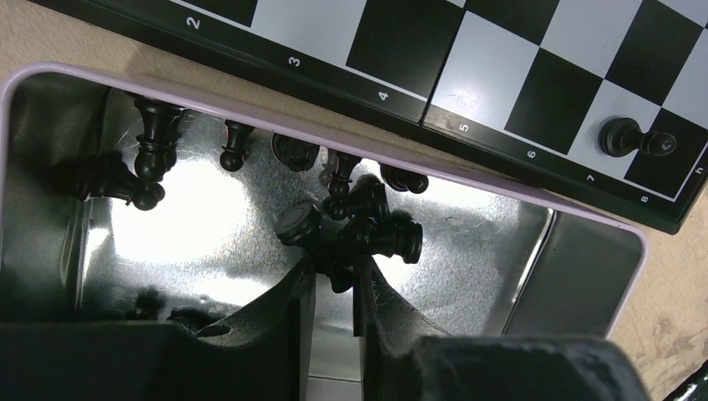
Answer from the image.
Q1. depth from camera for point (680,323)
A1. 0.210 m

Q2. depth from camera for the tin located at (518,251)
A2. 0.170 m

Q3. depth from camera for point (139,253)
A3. 0.138 m

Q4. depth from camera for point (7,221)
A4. 0.087 m

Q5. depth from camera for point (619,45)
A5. 0.134 m

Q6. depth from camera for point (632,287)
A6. 0.126 m

